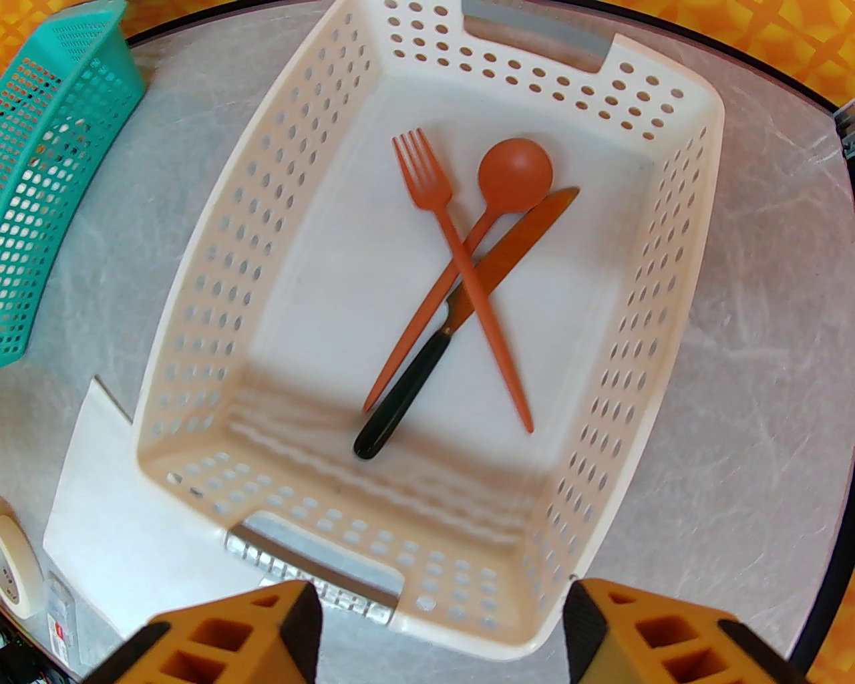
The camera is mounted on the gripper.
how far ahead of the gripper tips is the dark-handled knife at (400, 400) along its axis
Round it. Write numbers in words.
Fifteen centimetres.
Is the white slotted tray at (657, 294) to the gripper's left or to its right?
Right.
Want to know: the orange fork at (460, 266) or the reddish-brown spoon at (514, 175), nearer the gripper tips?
The orange fork.
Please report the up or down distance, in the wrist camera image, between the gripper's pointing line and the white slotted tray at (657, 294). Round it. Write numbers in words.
Up by three centimetres.
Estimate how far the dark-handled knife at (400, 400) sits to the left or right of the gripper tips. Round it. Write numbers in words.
Left by two centimetres.
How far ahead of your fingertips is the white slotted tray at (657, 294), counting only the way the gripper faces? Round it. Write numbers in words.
Twelve centimetres.
